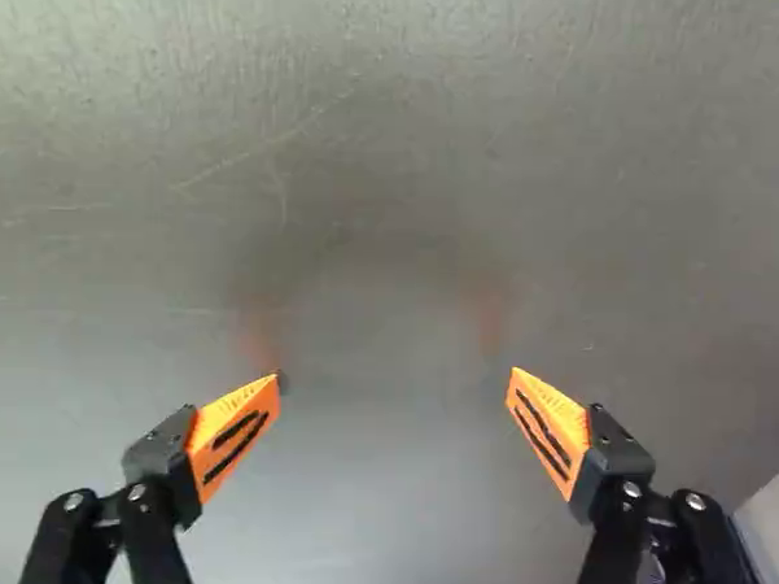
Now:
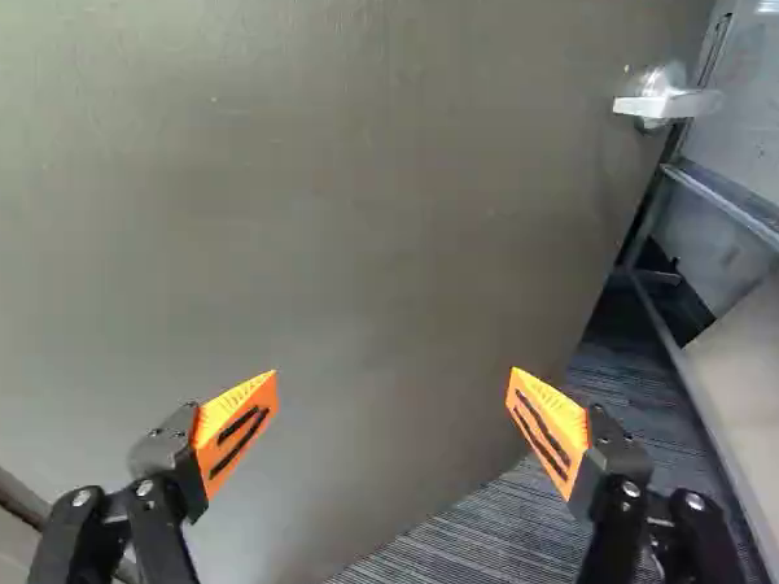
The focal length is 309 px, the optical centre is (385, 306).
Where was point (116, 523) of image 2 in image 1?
on the gripper
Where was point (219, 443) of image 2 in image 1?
on the gripper
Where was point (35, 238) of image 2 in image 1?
out of view
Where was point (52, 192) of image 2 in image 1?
out of view
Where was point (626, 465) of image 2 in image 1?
on the gripper
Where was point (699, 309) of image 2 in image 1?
hidden
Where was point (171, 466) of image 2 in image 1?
on the gripper
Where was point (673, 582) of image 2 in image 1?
on the gripper
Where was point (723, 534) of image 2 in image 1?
on the gripper
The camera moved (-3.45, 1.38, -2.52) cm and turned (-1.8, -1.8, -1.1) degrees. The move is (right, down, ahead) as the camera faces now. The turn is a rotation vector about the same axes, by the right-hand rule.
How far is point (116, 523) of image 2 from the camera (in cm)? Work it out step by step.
Same point in image 1: it moves with the camera, so can't triangulate
Depth by eye ≈ 9.9 cm
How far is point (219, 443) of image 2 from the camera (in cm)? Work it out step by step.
Same point in image 1: it moves with the camera, so can't triangulate
Depth by eye ≈ 13.0 cm
